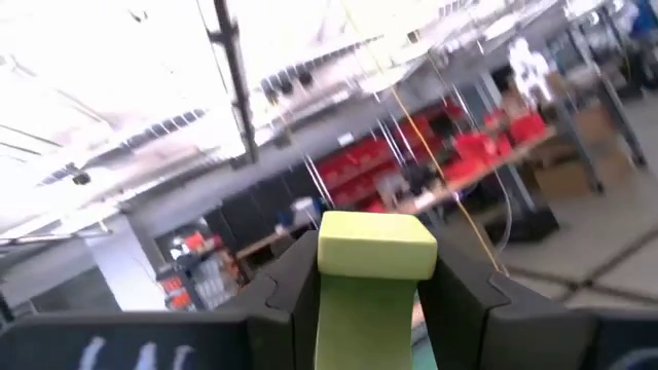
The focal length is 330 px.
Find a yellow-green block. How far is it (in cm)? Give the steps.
Position in the image: (377, 246)
Opposite edges: (319, 242), (436, 248)
Span in the image = √((436 − 319)² + (248 − 242)²) = 117 px
Real span ≈ 2.8 cm
Depth = focal length × real span ÷ span in the image = 330 × 2.8 ÷ 117 = 7.9 cm
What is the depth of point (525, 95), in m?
3.150
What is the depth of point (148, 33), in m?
2.628
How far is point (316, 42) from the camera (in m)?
3.930
